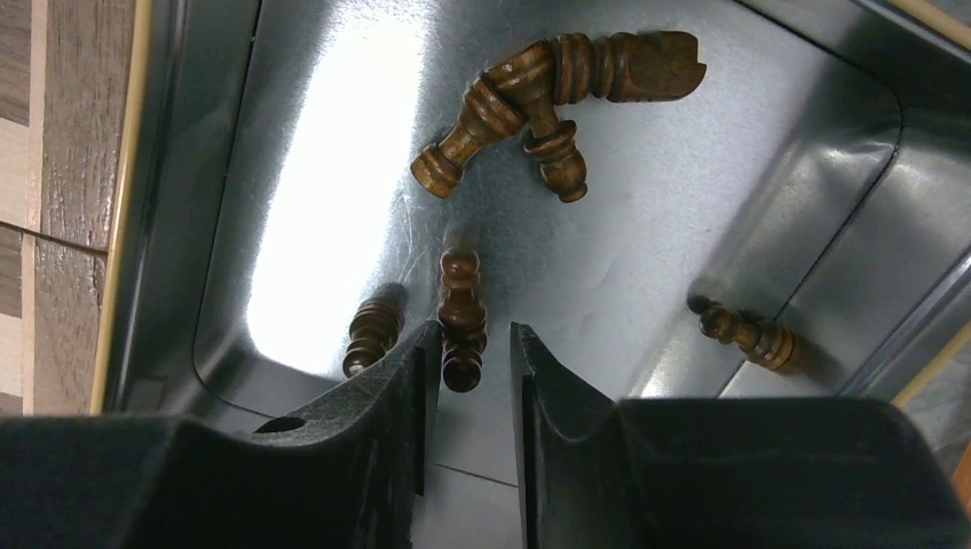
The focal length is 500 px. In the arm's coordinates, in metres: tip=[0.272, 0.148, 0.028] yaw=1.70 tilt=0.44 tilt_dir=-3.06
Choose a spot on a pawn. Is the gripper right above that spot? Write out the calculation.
Pawn: at (460, 286)
Going straight down, the gripper lands at: (475, 334)
Error right in the picture: about -0.004 m
Error up in the picture: about 0.013 m
Picture right, in the arm's axes = (cos(yaw), sin(yaw)) = (cos(1.70), sin(1.70)) = (-0.129, 0.992)
Picture up, in the arm's axes = (-sin(yaw), cos(yaw)) = (-0.992, -0.129)
Move = error right * picture right + error up * picture up = -0.004 * (-0.129, 0.992) + 0.013 * (-0.992, -0.129) = (-0.012, -0.006) m
New position = tip + move = (0.272, 0.148) + (-0.012, -0.006) = (0.260, 0.142) m
Length of the move = sqrt((-0.012)^2 + (-0.006)^2) = 0.013 m
Lined up (within 0.02 m)? 0.013 < 0.02, so yes
